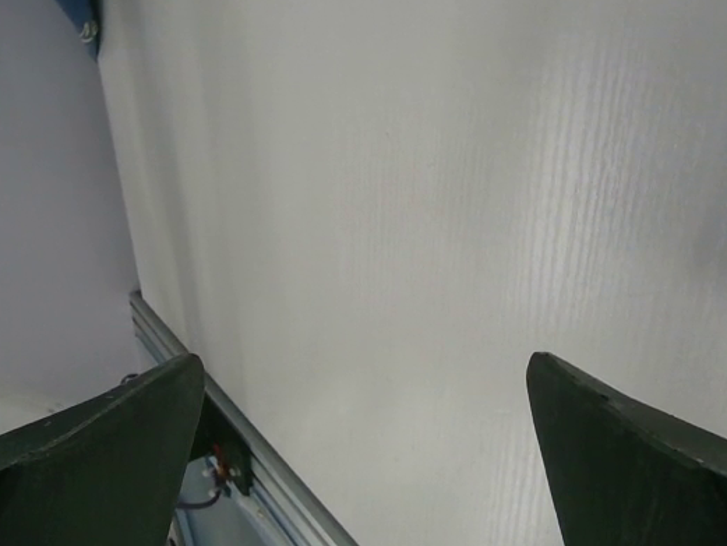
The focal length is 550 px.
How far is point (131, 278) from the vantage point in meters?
0.853

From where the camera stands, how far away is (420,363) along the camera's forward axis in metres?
0.282

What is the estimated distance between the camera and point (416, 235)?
26.0 cm

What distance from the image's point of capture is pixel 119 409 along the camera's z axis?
102mm

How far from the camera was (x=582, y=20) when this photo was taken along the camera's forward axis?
171mm

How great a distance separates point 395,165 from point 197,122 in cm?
24.8

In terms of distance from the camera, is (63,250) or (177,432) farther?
(63,250)

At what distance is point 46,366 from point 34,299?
112 millimetres

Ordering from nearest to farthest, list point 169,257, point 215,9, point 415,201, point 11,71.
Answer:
1. point 415,201
2. point 215,9
3. point 169,257
4. point 11,71

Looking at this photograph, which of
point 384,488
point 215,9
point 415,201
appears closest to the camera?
point 415,201

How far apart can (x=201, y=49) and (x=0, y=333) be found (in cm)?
59.0

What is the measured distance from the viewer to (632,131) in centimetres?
16.6

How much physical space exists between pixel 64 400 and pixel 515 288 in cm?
85.6

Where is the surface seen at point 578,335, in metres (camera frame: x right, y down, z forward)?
(0.080, 0.023, 0.199)

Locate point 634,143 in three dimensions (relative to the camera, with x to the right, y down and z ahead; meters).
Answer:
(0.083, -0.040, 0.166)

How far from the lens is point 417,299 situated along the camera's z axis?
0.271m

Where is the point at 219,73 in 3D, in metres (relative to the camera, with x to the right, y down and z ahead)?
(-0.101, -0.140, 0.390)

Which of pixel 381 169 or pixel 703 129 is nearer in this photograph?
pixel 703 129

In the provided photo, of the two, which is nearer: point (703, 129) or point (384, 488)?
point (703, 129)

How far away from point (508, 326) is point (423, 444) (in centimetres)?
10.6

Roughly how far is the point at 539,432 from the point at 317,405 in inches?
10.80

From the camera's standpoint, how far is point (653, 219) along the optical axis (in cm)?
16.7

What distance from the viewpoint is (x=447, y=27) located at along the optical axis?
215mm
